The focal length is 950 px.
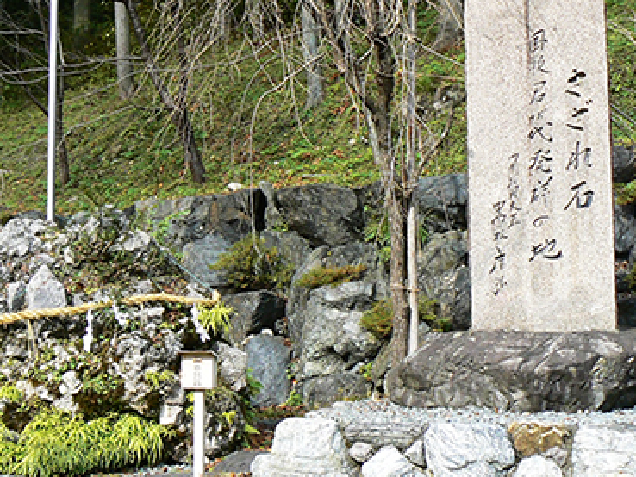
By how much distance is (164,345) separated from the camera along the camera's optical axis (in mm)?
6240

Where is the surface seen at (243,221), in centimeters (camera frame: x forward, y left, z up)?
(1055, 83, 19)

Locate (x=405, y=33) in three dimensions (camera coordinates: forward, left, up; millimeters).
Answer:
(5601, -510, 1200)

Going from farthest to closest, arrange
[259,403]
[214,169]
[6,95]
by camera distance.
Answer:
[6,95], [214,169], [259,403]

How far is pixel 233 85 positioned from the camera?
1382cm

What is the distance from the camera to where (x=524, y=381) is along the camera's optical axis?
5717 mm

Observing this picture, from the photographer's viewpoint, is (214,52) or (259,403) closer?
(214,52)

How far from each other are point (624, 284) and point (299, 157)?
14.8 feet

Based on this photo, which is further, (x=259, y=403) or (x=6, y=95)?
(x=6, y=95)

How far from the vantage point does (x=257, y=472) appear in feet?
17.5

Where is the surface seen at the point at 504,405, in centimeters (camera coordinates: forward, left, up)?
(573, -108, -98)

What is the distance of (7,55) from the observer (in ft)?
65.4

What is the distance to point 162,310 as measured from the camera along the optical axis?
6344 mm

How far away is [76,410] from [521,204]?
3137 millimetres

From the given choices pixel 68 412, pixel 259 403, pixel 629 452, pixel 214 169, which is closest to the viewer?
pixel 629 452

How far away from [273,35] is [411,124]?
110 cm

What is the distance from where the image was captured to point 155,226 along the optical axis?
9.91 meters

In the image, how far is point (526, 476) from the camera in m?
5.15

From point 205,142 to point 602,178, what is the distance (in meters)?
8.16

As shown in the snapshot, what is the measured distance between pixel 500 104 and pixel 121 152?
8.48 m

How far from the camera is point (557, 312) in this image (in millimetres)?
6193

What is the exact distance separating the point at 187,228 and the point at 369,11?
5015 millimetres
